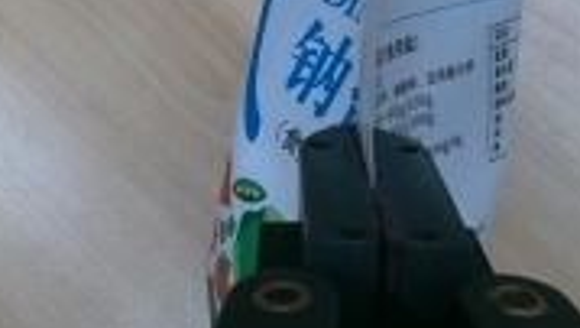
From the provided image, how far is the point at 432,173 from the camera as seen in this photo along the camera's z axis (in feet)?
0.32

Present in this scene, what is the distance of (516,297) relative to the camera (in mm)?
75

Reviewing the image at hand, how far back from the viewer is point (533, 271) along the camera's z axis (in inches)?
8.95

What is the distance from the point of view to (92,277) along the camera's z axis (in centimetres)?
23.8

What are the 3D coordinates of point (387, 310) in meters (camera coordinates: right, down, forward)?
(0.011, 0.017, 0.082)

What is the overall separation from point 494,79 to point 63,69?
0.16 meters

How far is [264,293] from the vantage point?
0.07 meters

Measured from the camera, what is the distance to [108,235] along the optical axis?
0.24m

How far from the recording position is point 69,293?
0.781 ft

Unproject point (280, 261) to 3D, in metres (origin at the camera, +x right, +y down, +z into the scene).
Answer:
(-0.001, 0.012, 0.089)

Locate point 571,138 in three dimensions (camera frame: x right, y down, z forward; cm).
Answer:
(9.2, -0.8, 22.9)

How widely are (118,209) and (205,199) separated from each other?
0.098 feet

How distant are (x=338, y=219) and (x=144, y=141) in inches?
6.49

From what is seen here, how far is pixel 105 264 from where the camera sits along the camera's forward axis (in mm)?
238

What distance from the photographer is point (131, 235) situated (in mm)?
238

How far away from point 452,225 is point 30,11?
0.20 m

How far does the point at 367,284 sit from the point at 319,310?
12mm
